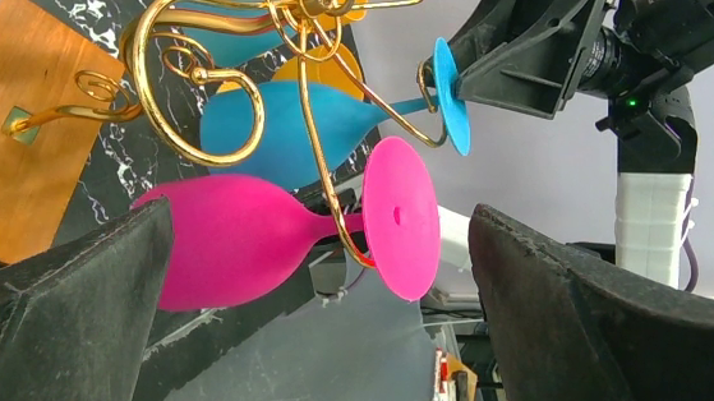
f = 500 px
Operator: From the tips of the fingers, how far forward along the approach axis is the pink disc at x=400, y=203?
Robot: 50 mm
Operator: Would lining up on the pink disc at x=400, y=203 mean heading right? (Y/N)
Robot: Y
